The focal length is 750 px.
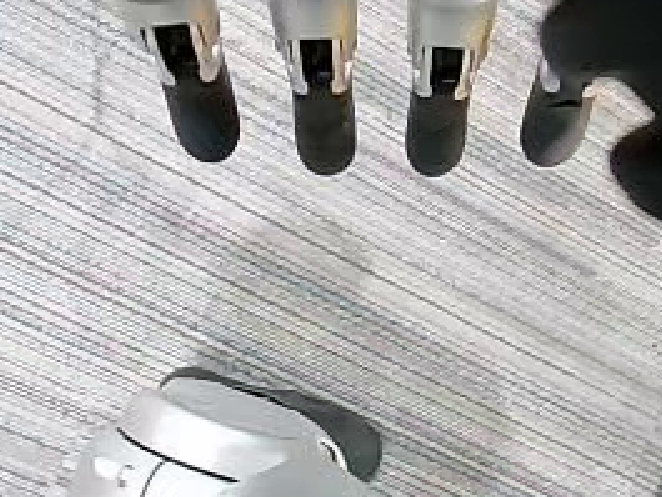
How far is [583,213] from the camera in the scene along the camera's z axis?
25.38 inches

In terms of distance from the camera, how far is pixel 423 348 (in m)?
0.604

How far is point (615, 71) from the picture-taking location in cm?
6.2

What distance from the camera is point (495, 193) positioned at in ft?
2.073

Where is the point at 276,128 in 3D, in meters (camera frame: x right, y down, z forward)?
(-0.041, -0.094, 0.607)

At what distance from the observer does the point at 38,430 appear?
1.821 feet

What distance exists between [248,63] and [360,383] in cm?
26.8

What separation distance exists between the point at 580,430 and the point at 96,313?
1.321ft

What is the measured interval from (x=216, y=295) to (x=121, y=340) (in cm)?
7.5

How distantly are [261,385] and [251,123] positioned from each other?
205mm

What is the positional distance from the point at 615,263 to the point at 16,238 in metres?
0.483

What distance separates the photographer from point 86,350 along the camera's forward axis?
1.856 ft

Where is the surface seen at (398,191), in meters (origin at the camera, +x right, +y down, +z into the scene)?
(0.057, -0.047, 0.618)

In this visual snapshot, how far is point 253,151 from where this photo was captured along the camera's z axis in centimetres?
60.2

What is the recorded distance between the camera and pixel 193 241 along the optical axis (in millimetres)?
586

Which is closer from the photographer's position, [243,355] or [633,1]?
[633,1]

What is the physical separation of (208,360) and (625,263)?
367mm

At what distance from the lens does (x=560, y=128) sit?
0.166 m

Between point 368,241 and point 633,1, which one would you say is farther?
point 368,241

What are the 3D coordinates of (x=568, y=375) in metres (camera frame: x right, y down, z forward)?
(0.204, 0.109, 0.624)
